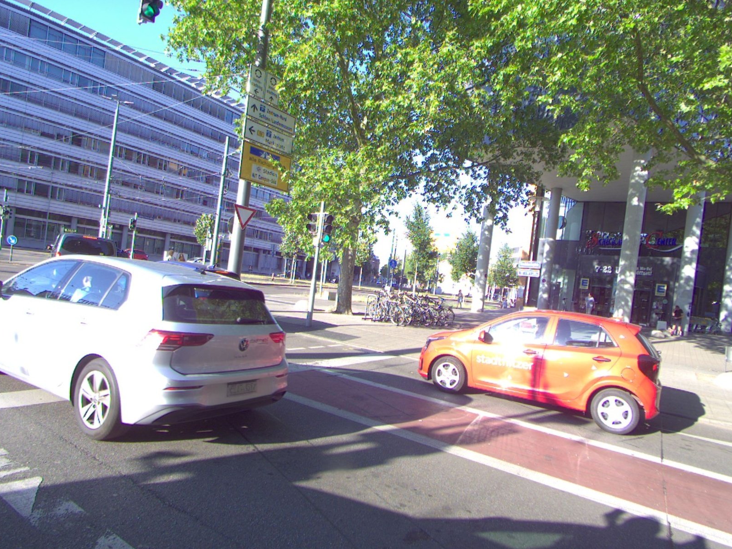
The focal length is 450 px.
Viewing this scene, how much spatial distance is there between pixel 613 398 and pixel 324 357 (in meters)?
5.17

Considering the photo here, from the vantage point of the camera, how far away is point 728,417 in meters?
7.42

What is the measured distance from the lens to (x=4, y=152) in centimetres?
4994

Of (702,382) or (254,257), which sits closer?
(702,382)

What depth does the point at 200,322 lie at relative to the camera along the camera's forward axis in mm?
3592

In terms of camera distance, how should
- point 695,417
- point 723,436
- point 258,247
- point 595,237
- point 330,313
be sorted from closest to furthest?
point 723,436 < point 695,417 < point 330,313 < point 595,237 < point 258,247

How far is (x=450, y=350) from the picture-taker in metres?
7.15

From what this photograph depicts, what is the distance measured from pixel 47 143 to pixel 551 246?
55.0m

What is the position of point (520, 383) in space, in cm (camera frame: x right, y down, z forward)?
(227, 155, 655)

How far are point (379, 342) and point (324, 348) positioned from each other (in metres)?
1.89

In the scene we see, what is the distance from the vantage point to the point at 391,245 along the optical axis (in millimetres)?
53528

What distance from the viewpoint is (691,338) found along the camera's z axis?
2555 centimetres

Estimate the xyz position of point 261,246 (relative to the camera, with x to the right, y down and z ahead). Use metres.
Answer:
(-18.26, -4.66, 79.57)

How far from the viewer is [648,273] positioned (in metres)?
30.9

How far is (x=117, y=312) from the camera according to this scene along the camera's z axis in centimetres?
373

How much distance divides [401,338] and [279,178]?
6.99m

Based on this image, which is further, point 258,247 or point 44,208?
point 258,247

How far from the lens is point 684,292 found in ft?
87.8

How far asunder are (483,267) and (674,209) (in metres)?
19.2

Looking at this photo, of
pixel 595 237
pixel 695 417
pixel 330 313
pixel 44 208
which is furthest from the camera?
pixel 44 208

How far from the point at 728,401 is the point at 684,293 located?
72.2ft

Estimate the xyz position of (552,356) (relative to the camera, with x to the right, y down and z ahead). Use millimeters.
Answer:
(2666, 1131, 6362)

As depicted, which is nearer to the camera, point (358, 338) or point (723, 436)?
point (723, 436)
